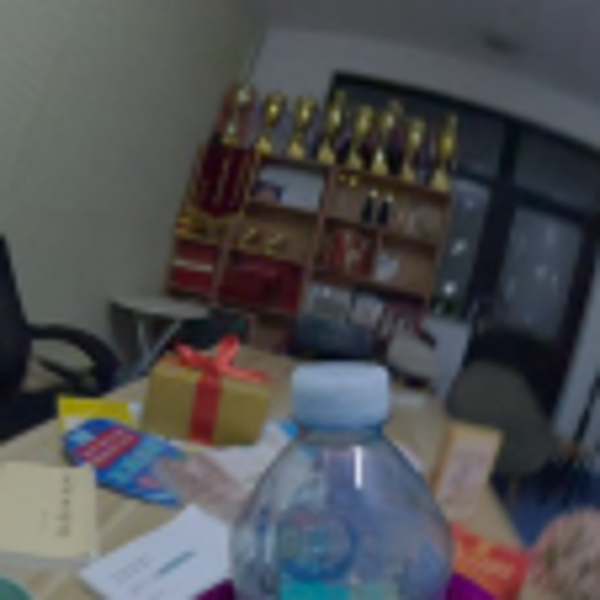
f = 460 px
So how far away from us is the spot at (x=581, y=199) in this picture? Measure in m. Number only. 3.1
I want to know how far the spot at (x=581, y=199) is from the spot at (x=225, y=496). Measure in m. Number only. 3.6
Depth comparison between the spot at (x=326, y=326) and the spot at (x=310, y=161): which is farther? spot at (x=310, y=161)
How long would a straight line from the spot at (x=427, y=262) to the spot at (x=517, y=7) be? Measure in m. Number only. 1.9
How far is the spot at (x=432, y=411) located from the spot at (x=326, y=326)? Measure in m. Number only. 1.0
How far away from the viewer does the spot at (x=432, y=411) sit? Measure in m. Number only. 1.4
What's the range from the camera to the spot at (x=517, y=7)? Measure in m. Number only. 2.2
